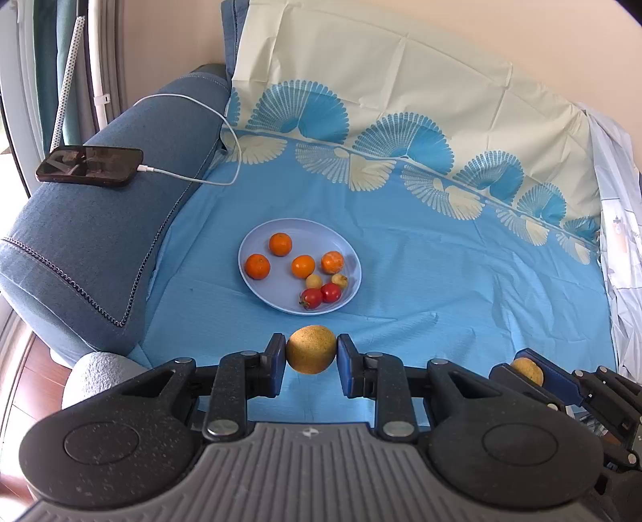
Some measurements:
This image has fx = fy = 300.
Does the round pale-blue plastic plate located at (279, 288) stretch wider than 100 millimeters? Yes
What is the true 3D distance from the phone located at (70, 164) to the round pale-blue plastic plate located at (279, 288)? Straight line: 36.3 centimeters.
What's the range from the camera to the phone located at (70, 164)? About 28.5 centimeters from the camera.
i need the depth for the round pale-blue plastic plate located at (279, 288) Roughly 44.3 centimeters from the viewpoint.
